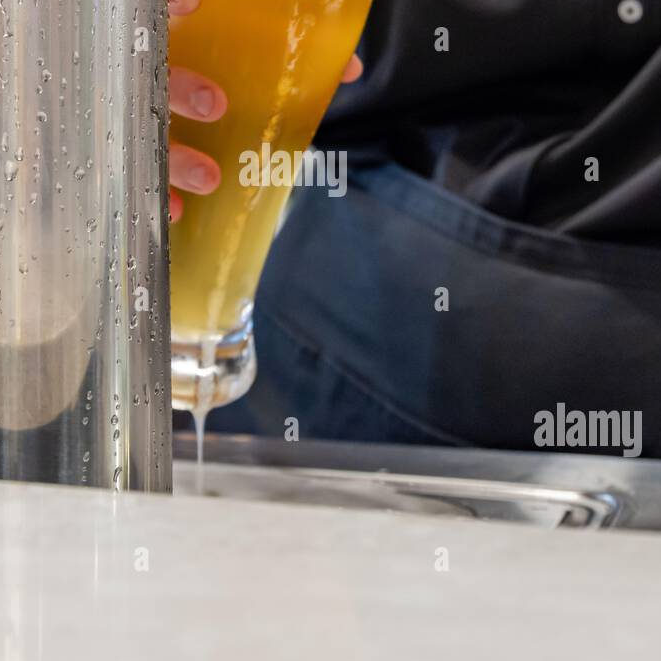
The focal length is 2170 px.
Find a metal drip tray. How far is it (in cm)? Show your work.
Position in the image: (397, 494)
Edge pixels: (175, 475), (616, 510)
Apparent size = √((616 − 175)² + (510 − 475)²) = 442 px
Real size ≈ 16.5 cm
Depth = focal length × real size ÷ apparent size = 2170 × 16.5 ÷ 442 = 81.0 cm
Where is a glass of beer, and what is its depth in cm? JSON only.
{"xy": [266, 84], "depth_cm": 78.3}
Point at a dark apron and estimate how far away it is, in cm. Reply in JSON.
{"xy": [540, 337], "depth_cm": 116.6}
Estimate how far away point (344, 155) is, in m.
1.23
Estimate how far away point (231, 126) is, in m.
0.79
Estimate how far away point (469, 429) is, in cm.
117.9
